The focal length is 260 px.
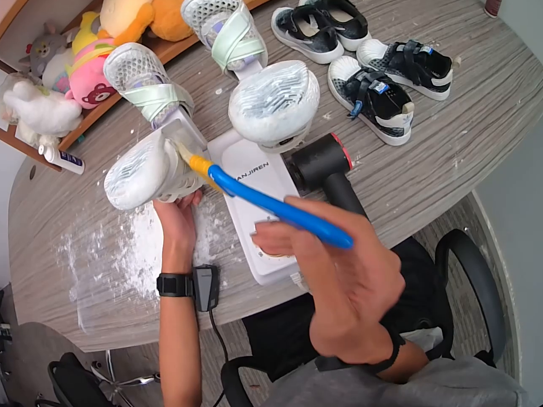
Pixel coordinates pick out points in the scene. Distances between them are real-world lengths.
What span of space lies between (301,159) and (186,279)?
239mm

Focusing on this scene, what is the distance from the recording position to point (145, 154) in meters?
0.189

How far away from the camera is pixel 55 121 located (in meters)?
0.427

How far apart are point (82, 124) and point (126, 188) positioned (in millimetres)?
534

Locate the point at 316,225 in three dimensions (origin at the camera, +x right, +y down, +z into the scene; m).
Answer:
(0.027, 0.013, 0.157)

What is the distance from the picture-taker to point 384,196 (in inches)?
13.83

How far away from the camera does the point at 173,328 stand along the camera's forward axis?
0.340 m

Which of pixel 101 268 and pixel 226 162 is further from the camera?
pixel 101 268

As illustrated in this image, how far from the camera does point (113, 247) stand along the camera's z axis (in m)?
0.464

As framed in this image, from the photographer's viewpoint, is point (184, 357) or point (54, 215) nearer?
point (184, 357)

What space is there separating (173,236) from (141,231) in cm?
15.2

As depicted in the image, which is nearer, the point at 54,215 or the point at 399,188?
the point at 399,188

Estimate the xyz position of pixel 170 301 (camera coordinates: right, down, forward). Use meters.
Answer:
(-0.146, 0.151, 0.348)

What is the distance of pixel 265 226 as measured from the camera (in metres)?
0.184

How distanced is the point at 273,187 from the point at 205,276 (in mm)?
161

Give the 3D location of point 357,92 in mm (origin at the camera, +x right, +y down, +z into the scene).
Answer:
(131, -157, 340)

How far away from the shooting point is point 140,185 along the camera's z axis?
0.173 metres

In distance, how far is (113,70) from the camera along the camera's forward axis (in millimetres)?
254

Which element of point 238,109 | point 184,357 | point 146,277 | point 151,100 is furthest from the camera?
point 146,277

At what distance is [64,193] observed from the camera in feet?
1.854

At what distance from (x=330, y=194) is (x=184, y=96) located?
0.811 ft

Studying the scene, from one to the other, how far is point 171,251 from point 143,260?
13.1 cm

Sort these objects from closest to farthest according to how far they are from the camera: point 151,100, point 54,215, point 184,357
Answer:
1. point 151,100
2. point 184,357
3. point 54,215
